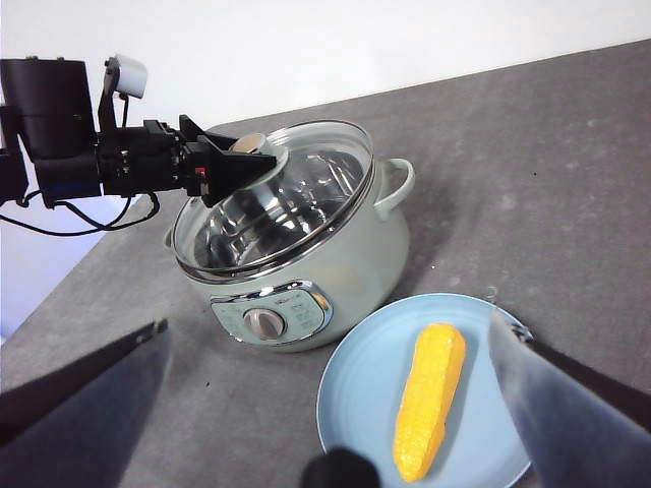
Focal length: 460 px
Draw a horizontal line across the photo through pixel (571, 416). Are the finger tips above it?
yes
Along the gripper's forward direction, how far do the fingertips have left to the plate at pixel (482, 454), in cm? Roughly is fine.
16 centimeters
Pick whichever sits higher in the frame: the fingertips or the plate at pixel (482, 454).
the fingertips
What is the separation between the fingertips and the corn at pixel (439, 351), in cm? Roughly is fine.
28 centimeters
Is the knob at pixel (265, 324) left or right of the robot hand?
left
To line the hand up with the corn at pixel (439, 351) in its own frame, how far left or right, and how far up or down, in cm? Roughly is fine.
9 centimeters right, 16 centimeters down
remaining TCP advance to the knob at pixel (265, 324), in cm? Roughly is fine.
26 centimeters
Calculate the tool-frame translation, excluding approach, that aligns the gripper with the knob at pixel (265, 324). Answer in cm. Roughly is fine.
6 centimeters left, 16 centimeters down
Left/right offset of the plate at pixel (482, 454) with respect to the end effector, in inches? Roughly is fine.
5 inches right
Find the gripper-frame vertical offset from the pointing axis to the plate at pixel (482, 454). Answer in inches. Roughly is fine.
8 inches down
